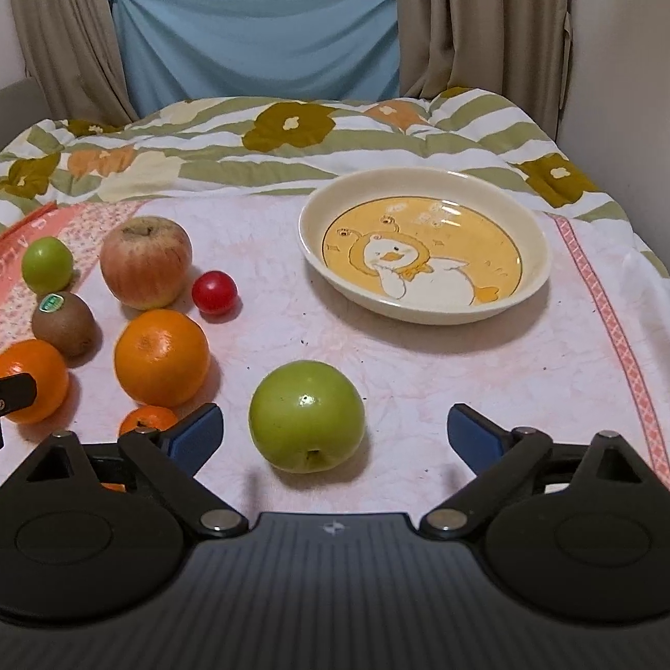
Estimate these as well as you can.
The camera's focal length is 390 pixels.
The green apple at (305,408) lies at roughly 16.2 centimetres from the camera.
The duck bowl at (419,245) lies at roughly 30.5 centimetres from the camera.
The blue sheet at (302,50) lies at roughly 123.4 centimetres from the camera.
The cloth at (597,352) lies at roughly 22.8 centimetres from the camera.
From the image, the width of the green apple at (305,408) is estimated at 5.2 centimetres.
